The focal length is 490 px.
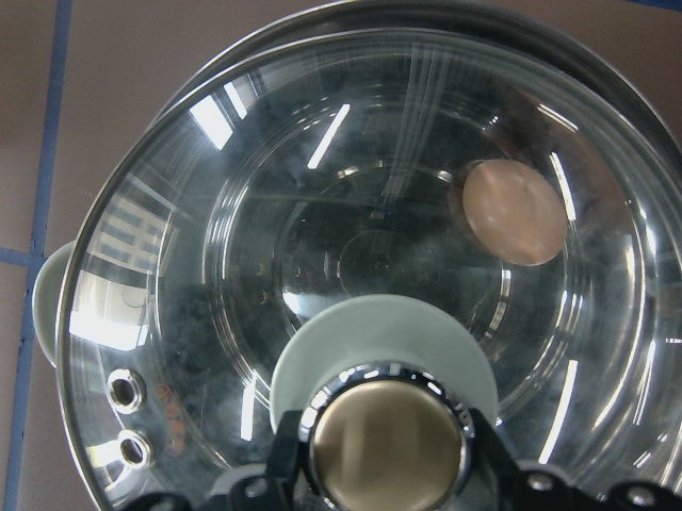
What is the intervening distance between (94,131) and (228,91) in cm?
18.5

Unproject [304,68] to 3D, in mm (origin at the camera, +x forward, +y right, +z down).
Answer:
(186, -16, -70)

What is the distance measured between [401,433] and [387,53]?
5.36 inches

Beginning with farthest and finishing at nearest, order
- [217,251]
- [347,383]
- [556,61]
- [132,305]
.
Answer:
1. [217,251]
2. [132,305]
3. [556,61]
4. [347,383]

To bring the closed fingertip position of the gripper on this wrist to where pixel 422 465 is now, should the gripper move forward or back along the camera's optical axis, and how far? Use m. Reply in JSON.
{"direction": "back", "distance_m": 0.030}

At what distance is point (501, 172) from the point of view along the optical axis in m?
0.234

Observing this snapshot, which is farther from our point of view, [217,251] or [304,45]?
[217,251]

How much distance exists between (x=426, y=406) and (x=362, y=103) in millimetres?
135

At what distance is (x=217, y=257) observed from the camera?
229mm

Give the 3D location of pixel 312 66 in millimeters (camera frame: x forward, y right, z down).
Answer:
(187, -13, -71)

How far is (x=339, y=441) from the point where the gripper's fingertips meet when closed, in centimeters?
3.2

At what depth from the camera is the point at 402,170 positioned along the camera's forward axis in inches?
9.93

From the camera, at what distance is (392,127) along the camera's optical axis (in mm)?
229

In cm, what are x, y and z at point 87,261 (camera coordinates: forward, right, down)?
(18.6, -9.8, 0.3)

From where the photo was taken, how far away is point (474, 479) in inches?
5.35

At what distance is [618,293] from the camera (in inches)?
8.41

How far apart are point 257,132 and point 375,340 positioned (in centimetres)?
10.2

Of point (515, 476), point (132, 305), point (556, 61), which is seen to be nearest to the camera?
point (515, 476)

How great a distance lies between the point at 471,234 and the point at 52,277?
0.200m

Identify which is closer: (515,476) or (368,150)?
(515,476)

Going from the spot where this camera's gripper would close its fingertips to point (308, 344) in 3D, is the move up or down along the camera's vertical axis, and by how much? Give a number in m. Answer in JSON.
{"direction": "up", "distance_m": 0.030}

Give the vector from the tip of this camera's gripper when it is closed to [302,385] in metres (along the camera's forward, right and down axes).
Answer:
(0.001, -0.026, -0.016)

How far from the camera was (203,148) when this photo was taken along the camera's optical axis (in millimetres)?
194

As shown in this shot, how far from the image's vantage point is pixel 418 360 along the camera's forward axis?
0.153 metres

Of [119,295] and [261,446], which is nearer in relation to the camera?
[119,295]

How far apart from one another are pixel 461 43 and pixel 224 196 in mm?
115

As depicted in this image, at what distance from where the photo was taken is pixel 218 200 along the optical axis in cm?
21.4
